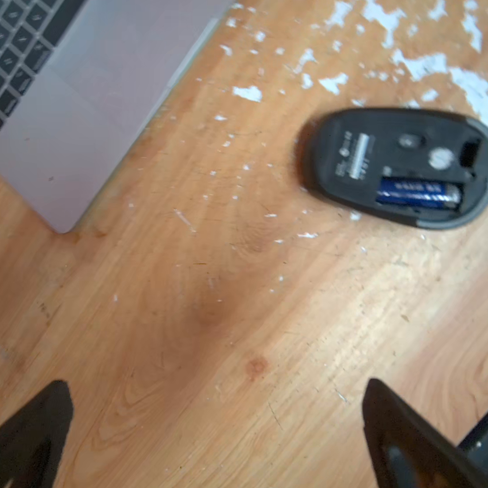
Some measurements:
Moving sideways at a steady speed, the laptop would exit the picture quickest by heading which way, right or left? Left
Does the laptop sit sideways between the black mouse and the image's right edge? No
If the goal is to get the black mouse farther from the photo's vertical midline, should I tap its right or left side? Left
